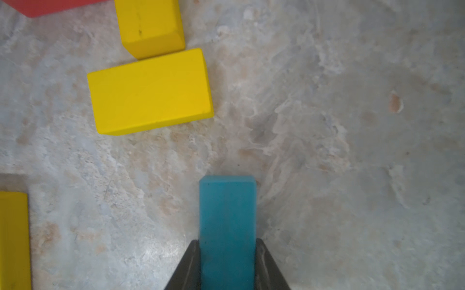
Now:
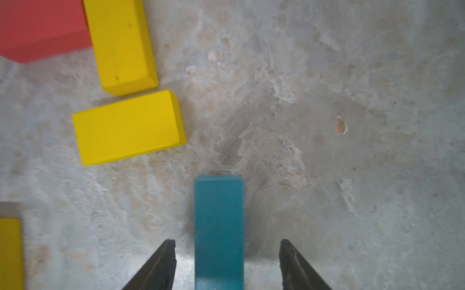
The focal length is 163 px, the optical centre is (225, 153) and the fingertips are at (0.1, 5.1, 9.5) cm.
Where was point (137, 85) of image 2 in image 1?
[162, 43]
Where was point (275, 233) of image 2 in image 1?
[310, 222]
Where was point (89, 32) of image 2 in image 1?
out of view
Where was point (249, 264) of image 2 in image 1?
[278, 256]
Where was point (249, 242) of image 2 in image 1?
[280, 231]
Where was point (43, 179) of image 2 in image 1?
[52, 150]
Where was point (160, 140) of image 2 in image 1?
[188, 107]
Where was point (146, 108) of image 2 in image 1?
[173, 69]
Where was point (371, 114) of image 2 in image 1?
[433, 90]
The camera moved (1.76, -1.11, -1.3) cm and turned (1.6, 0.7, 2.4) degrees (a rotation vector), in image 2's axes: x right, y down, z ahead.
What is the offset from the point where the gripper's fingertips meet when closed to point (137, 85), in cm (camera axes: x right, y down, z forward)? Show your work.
Same point in image 1: (162, 43)
Lens distortion: small
Corrected for the turn = (162, 43) rotated by (-1.6, -0.7, -2.4) degrees = (156, 52)
Parallax in y = 52 - 85 = -33 px
Pixels from centre = 52 - 153 = -101 px
Depth = (focal length · move down - pixels from centre · move ahead) / parallax = (163 · (-1.11) - (-101) · (-1.3)) / (-33) = (-180.93 - 131.3) / (-33) = -312.23 / (-33) = 9.5 cm
Right of the camera ≈ -5.1 cm
Down from the camera ≈ -3.7 cm
From the fingertips = (right, down, depth) - fingertips = (-5.1, -3.7, 9.5) - (0.1, 5.1, 9.5) = (-5.2, -8.8, 0.0) cm
Between the fingers? no
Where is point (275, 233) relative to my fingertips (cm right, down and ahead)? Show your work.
Same point in image 1: (310, 222)
Lens distortion: small
Corrected for the turn = (310, 222) rotated by (-1.6, -0.7, -2.4) degrees = (311, 223)
Parallax in x = 311 - 275 = 36 px
Pixels from centre = 311 - 225 = 86 px
Depth = (focal length · move right - pixels from centre · move ahead) / parallax = (163 · 1.76 - 86 · (-1.3)) / 36 = (286.88 - (-111.8)) / 36 = 398.68 / 36 = 11.1 cm
Right of the camera ≈ 3.4 cm
Down from the camera ≈ 5.0 cm
From the fingertips = (right, down, depth) - fingertips = (3.4, 5.0, 11.1) - (0.1, 5.1, 9.5) = (3.3, -0.1, 1.6) cm
Between the fingers? maybe
